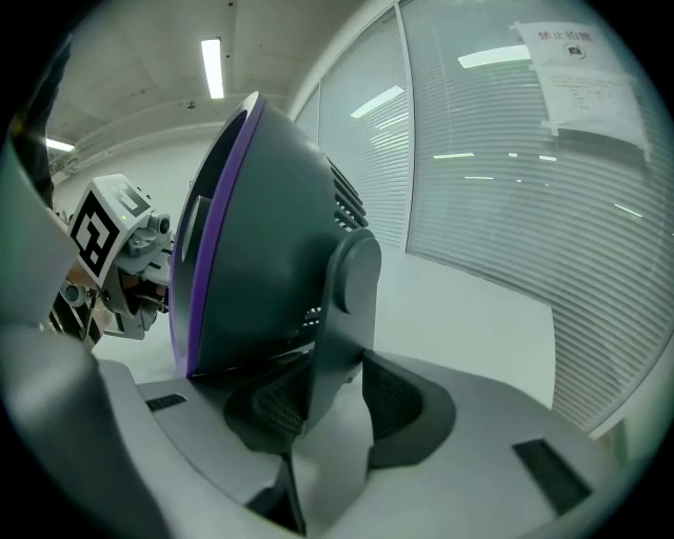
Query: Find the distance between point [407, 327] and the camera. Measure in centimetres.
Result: about 23.5 cm
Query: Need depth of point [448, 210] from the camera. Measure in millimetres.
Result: about 521 mm
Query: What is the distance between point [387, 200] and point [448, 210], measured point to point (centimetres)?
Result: about 33.0 cm
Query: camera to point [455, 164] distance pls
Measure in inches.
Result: about 17.5 in
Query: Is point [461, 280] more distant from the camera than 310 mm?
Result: yes
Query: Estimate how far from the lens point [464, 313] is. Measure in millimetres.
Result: about 262 mm
